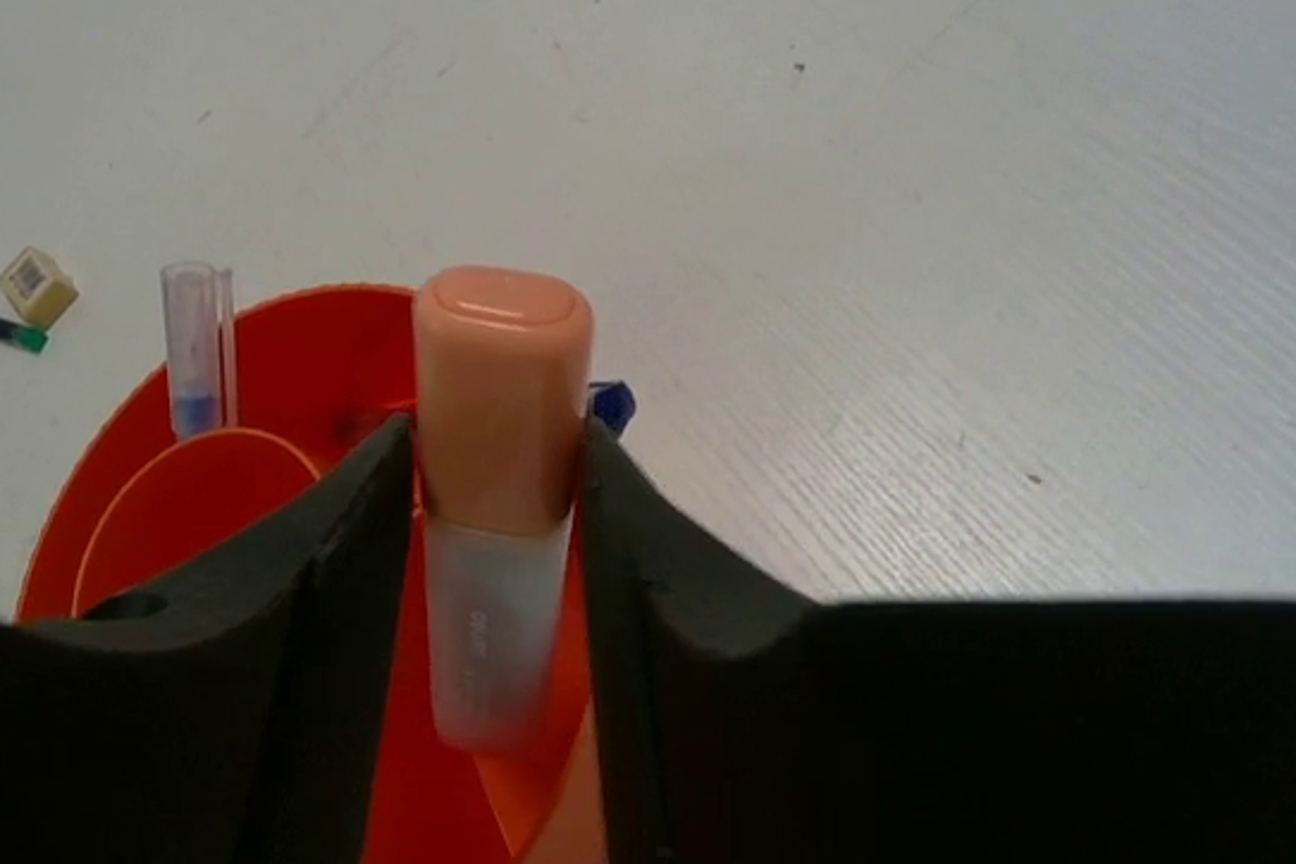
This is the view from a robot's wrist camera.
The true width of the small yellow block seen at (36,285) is 2.5 centimeters.
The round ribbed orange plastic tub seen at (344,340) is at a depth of 24.2 centimeters.
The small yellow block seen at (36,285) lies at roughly 39.8 centimeters from the camera.
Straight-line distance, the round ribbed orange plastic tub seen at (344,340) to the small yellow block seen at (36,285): 22.7 centimeters.
